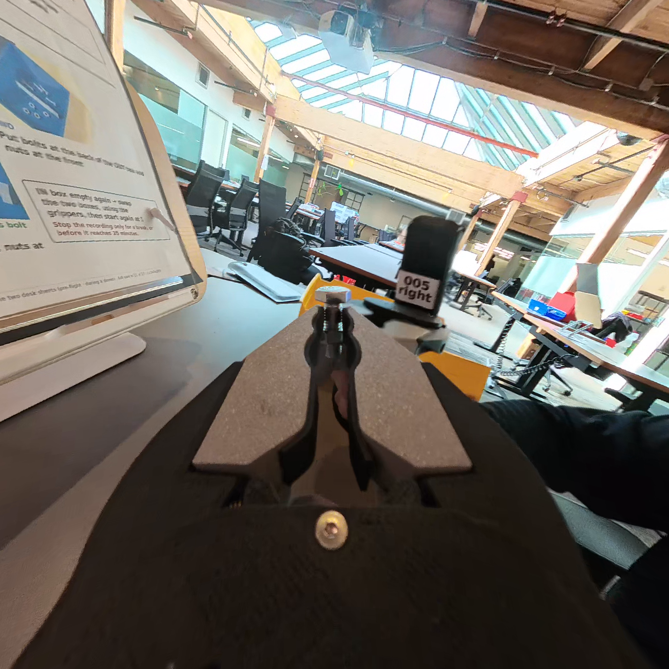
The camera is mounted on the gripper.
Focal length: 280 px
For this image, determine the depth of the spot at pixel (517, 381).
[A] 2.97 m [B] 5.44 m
[A]
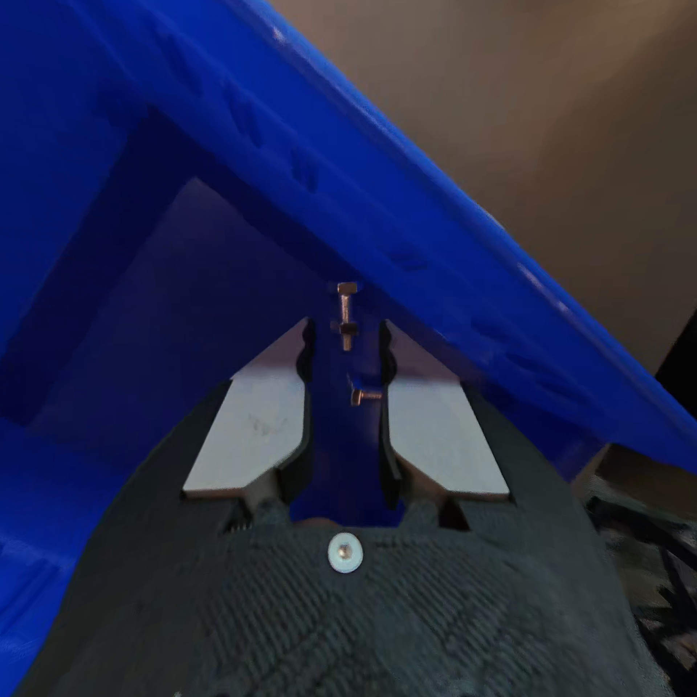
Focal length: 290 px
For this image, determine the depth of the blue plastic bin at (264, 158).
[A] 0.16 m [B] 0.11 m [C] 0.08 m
[B]
